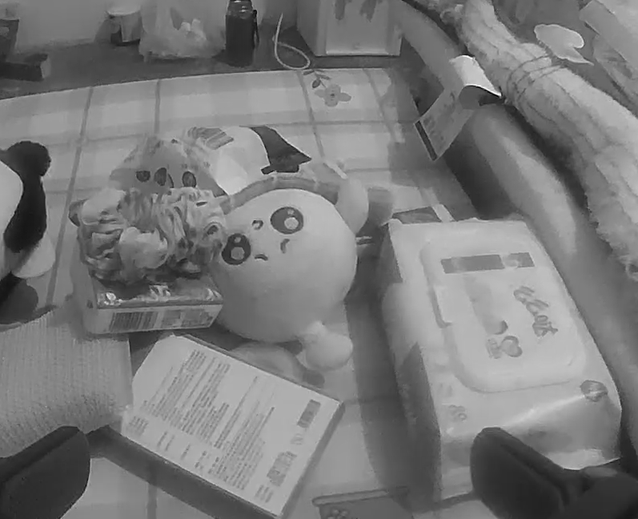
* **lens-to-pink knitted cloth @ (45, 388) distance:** 28.8 centimeters
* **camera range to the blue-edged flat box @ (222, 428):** 29.5 centimeters
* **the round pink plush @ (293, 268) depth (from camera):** 33.5 centimeters
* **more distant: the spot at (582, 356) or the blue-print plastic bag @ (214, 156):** the blue-print plastic bag @ (214, 156)
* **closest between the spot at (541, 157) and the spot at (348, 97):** the spot at (541, 157)
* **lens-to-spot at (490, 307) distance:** 33.6 centimeters
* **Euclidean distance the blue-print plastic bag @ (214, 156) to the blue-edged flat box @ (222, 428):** 17.8 centimeters
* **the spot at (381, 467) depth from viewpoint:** 31.4 centimeters
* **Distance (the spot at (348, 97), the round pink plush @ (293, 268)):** 32.2 centimeters
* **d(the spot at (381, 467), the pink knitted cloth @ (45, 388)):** 18.7 centimeters
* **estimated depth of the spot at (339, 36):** 170.0 centimeters
